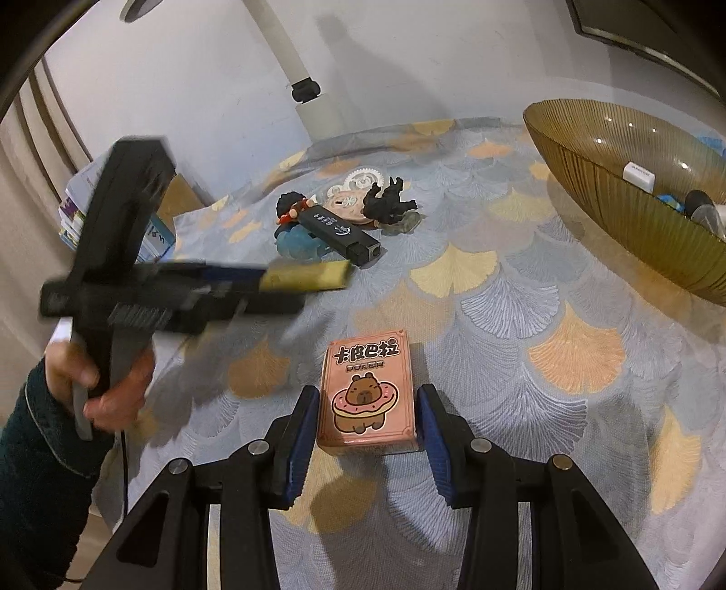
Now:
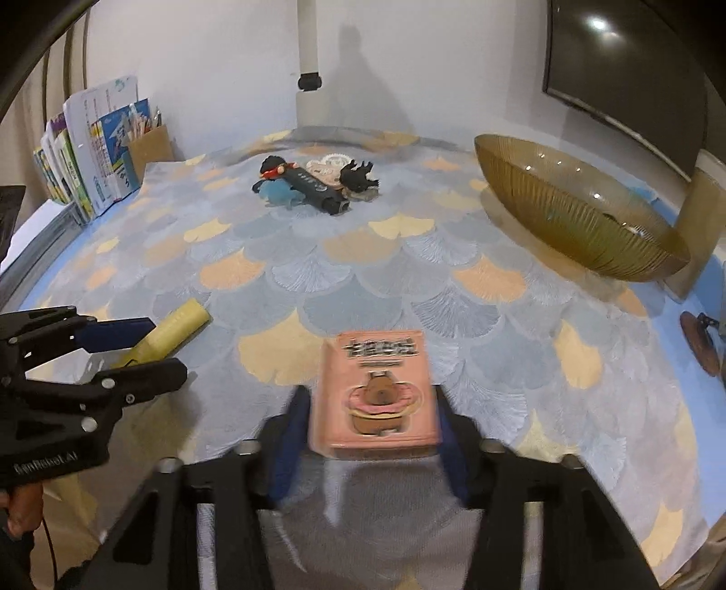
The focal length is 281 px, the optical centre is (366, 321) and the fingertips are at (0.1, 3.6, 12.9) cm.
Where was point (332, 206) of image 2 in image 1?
[359, 255]
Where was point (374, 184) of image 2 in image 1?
[411, 207]
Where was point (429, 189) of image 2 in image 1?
[483, 195]
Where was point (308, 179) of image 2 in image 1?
[327, 220]
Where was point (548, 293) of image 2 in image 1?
[651, 358]
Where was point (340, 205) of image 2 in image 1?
[369, 252]
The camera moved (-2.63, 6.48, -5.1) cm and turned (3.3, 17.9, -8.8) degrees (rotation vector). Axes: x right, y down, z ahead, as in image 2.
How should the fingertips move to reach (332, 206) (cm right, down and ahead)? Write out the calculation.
In image 1: (359, 255)
Lens distortion: too large to triangulate
Estimated depth ≈ 23.6 cm
Right of the camera ≈ -3.0 cm
Down from the camera ≈ -10.3 cm
Offset = (right, down, depth) - fingertips = (-3.0, -10.3, 23.6) - (0.1, 3.6, 12.9) = (-3.1, -13.9, 10.7) cm
Is that point where the fingertips would close? no
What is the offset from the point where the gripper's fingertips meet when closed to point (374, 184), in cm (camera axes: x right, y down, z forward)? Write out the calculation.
In image 1: (411, 207)
Lens distortion: too large to triangulate
Estimated depth ≈ 26.3 cm
Right of the camera ≈ 0.9 cm
Down from the camera ≈ -13.9 cm
Offset = (right, down, depth) - fingertips = (0.9, -13.9, 26.3) - (0.1, 3.6, 12.9) = (0.8, -17.5, 13.4) cm
Is that point where the fingertips would close? no
